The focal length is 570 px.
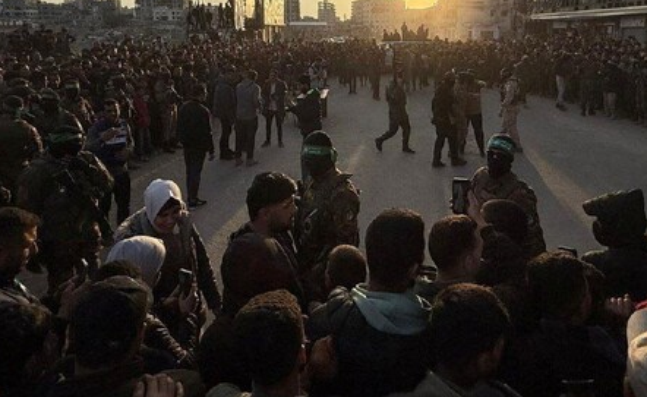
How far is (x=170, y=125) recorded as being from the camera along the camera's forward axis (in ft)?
39.1

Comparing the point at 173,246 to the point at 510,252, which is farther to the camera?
the point at 173,246

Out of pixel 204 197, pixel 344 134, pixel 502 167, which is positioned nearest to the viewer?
pixel 502 167

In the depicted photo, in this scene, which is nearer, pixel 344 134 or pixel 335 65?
pixel 344 134

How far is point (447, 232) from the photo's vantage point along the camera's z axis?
2489 millimetres

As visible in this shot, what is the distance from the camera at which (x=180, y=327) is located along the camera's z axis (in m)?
3.10

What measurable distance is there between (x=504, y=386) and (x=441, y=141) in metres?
8.70

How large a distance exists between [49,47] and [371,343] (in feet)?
70.4

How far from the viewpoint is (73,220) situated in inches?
191

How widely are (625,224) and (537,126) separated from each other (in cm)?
1232

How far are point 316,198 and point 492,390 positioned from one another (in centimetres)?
238

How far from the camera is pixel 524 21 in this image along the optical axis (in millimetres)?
52009

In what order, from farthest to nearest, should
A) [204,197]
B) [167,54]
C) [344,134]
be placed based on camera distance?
[167,54] > [344,134] > [204,197]

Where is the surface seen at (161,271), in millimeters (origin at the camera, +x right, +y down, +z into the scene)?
(-957, 433, 3504)

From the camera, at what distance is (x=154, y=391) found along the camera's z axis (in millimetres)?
1765

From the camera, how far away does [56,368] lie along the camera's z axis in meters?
2.13

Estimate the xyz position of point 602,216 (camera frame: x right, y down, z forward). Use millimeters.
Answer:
(1602, 102, 3145)

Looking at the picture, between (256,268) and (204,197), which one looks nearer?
(256,268)

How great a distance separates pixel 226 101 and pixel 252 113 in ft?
2.39

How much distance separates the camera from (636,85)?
14724 mm

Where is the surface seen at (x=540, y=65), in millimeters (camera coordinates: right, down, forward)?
(8220, -5037, 20669)

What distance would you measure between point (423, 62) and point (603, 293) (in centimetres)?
2265

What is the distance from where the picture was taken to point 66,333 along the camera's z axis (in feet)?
8.73
